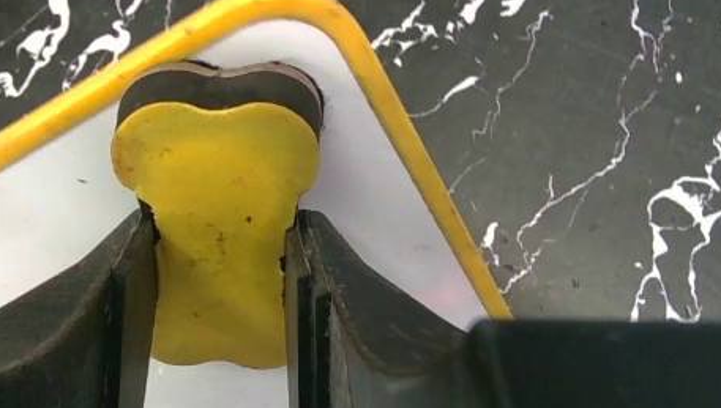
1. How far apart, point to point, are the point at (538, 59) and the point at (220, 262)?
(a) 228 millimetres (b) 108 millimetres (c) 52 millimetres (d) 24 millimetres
(a) 228 millimetres
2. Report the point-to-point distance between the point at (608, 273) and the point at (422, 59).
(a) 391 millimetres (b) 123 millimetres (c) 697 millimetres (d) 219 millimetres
(b) 123 millimetres
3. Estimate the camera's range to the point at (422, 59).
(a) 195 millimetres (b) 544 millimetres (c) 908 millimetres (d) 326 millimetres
(d) 326 millimetres
